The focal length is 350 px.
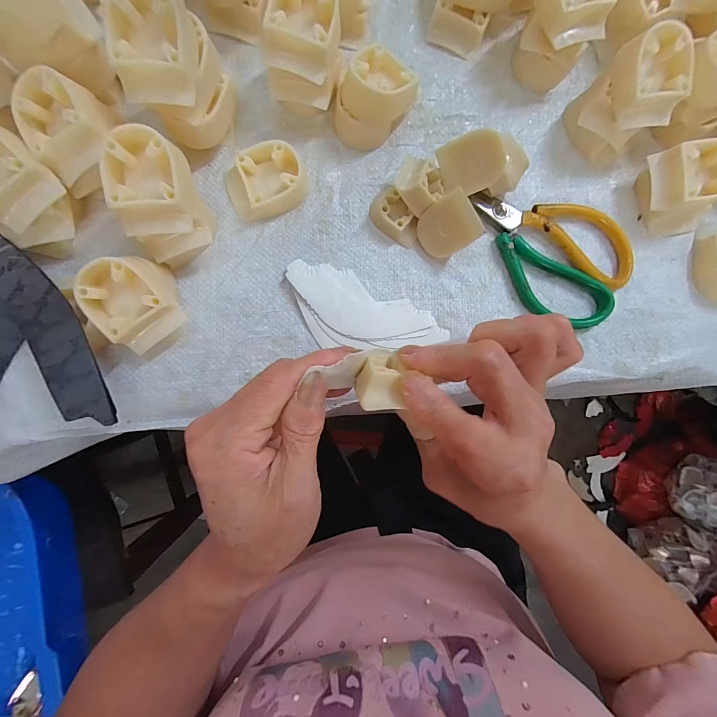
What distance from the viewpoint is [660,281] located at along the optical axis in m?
0.301

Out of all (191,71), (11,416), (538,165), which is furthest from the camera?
(538,165)

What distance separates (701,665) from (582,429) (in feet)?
3.125

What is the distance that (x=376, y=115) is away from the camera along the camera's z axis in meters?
0.267

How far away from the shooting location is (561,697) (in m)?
0.180

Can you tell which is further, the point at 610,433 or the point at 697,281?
the point at 610,433

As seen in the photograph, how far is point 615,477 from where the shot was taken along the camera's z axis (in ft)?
3.414

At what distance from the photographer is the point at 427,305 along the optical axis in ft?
0.938

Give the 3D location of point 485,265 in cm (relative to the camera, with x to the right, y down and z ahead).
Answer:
(10.7, -7.8, 29.4)

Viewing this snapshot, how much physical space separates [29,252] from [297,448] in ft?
0.859

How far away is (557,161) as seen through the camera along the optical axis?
30.2 centimetres

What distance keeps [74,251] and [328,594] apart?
0.322 metres

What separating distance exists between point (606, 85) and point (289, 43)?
241mm

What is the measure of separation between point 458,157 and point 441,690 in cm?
33.4

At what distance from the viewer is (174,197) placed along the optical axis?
0.728 ft

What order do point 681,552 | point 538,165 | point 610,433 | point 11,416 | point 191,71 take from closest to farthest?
point 191,71 → point 11,416 → point 538,165 → point 681,552 → point 610,433

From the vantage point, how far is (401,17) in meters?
0.302

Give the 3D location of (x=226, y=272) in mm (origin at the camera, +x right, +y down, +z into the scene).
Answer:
(-104, -68, 277)

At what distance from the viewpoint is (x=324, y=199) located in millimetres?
285

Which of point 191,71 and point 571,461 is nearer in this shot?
point 191,71

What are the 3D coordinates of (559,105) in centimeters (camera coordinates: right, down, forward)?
(17.8, -22.5, 31.0)

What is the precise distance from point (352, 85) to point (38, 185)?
0.735 ft

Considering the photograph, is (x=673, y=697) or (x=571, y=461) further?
(x=571, y=461)
